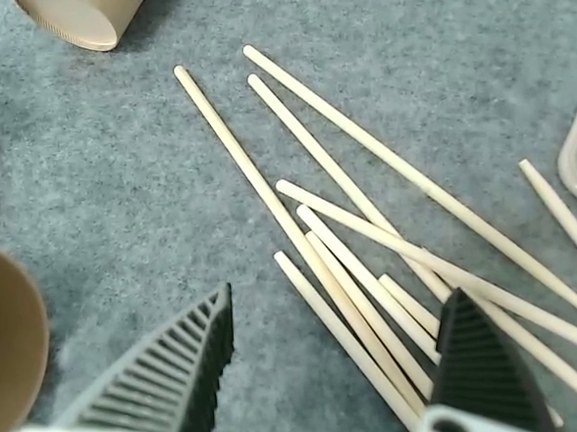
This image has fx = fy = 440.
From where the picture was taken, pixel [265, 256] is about 18.5 centimetres away.
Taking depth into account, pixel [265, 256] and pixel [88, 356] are 7.9 centimetres apart.
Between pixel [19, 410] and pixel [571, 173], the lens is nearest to pixel [19, 410].
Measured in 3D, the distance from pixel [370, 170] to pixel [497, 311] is 7.6 centimetres.
